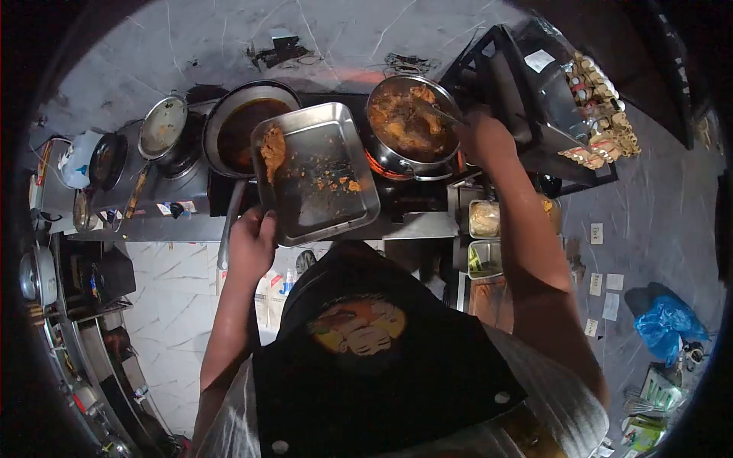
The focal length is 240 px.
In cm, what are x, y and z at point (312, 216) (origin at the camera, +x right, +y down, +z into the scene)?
(-11.9, -2.3, 43.7)

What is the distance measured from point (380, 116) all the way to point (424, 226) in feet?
1.256

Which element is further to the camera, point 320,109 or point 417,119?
point 417,119

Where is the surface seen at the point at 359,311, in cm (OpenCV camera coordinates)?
(-2.1, 10.8, 28.9)

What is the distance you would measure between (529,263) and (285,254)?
1.313 meters

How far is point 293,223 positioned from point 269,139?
16.9 cm

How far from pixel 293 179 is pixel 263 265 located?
18.4cm

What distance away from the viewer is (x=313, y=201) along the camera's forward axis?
44.1cm

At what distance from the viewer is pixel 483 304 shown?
76.9 cm

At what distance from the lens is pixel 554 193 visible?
0.707 meters

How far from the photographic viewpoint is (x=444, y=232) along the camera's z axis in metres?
0.788

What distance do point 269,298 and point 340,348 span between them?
129.6 centimetres

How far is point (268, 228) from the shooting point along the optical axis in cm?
35.2

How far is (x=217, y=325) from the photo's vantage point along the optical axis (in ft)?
1.016

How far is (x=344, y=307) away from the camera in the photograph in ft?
0.989

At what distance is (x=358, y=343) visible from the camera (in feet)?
0.781

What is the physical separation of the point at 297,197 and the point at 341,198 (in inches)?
3.41

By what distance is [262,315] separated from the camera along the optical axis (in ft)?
4.114

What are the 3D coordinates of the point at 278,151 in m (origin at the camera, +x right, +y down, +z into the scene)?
(-0.182, -0.145, 0.399)
